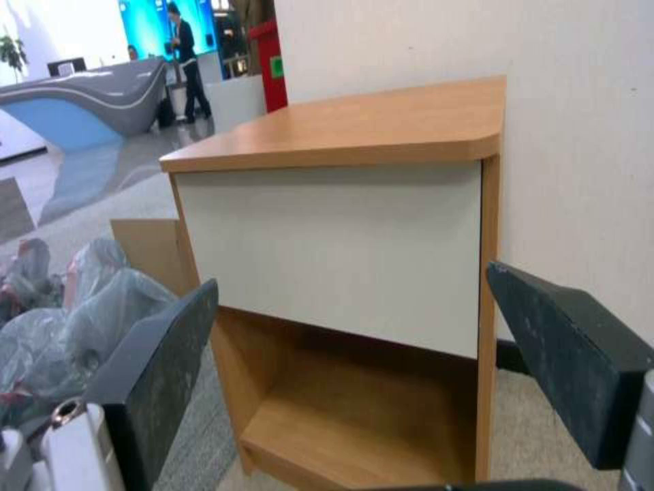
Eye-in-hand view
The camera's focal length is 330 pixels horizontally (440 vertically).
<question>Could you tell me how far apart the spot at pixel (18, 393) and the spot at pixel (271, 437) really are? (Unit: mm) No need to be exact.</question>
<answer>550 mm</answer>
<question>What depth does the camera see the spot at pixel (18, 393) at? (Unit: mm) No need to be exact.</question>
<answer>674 mm</answer>
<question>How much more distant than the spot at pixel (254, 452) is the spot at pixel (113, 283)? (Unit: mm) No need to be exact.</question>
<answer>151 mm</answer>
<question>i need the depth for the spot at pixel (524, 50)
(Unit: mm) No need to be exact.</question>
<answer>521 mm</answer>
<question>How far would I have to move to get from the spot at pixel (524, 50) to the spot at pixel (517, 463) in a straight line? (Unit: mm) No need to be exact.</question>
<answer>515 mm</answer>
